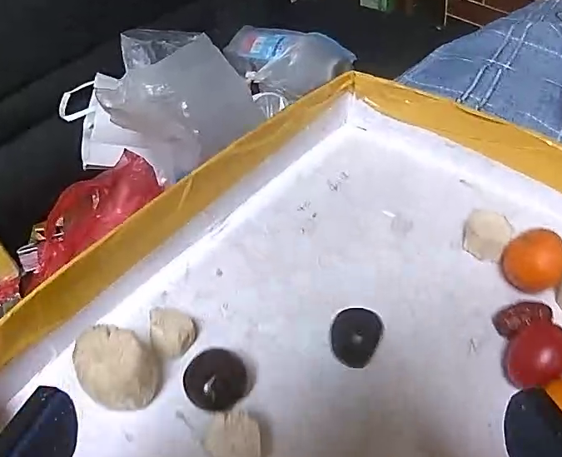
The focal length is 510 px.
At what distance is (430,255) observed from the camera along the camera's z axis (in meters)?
0.259

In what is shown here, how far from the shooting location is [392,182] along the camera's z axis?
0.300 meters

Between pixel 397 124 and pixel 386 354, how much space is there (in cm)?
16.7

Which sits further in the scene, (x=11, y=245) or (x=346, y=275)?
(x=11, y=245)

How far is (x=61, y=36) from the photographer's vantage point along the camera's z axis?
2.520 ft

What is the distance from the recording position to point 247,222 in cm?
27.6

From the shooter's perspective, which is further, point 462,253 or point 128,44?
point 128,44

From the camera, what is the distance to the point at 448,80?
0.402 meters

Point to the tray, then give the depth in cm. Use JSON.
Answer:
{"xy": [162, 211], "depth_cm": 23.5}

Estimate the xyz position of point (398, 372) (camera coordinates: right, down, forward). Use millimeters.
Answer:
(50, 61, 210)

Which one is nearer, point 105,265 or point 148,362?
point 148,362

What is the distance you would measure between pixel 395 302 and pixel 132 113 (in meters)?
0.429

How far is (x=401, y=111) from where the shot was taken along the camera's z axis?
0.320 m

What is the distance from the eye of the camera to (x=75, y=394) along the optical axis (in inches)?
7.80

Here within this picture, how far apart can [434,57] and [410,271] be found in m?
0.273

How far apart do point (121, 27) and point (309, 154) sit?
0.687 meters

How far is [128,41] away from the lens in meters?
0.660

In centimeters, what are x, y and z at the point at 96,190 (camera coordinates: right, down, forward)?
(-21.2, -4.5, 56.4)
